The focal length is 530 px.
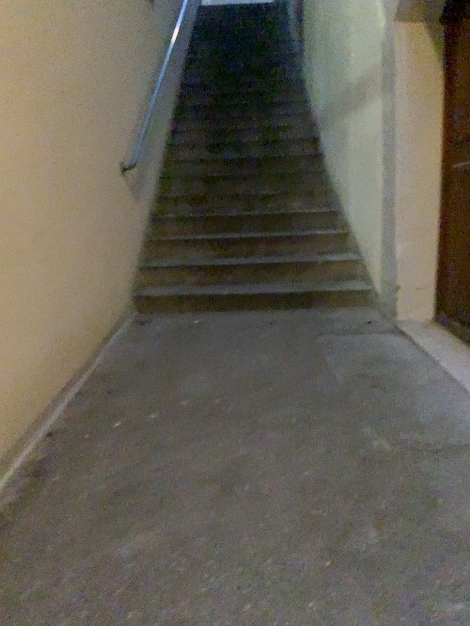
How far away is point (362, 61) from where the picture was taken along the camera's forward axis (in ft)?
12.2

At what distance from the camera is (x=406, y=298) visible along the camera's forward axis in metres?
3.19

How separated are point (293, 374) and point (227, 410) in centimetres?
47

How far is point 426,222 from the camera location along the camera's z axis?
3.02 meters

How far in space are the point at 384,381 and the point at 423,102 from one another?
64.1 inches

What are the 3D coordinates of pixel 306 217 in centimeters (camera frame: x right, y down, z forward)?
(62, -77, 456)

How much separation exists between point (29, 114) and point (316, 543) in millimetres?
1756

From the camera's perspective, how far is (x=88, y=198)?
2691mm

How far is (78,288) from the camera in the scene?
8.19 feet

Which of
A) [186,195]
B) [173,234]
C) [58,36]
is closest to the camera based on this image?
[58,36]

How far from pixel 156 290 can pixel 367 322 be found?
4.97 feet

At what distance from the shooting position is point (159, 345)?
302cm

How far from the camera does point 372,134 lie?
3.56m

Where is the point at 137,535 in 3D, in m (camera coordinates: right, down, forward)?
(-0.26, 0.62, 1.42)

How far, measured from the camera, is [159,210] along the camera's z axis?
468 cm

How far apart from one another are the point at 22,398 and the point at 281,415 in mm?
956

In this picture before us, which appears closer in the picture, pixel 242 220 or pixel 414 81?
pixel 414 81

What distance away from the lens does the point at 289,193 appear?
489 cm

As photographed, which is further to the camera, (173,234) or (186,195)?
(186,195)

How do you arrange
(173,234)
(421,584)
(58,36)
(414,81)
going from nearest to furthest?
(421,584), (58,36), (414,81), (173,234)

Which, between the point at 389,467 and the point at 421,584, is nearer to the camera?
the point at 421,584

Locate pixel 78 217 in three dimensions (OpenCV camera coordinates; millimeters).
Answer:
(-747, -425, 2523)

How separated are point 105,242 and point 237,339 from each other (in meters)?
0.94
